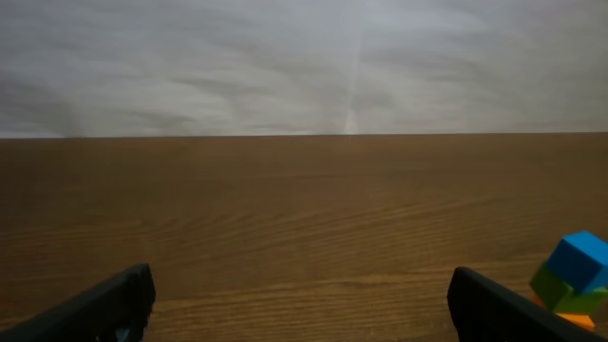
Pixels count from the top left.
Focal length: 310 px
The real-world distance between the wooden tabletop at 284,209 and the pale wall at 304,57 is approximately 30.6 centimetres.
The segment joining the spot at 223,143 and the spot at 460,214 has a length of 42.3 centimetres.
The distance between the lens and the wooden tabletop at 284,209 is 42.8 centimetres.
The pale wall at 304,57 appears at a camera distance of 57.6 centimetres.
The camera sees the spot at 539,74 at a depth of 69.1 centimetres.
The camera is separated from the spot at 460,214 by 45.1 centimetres.
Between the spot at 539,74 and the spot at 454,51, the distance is 23.6 centimetres.
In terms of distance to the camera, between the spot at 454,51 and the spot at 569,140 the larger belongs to the spot at 569,140.
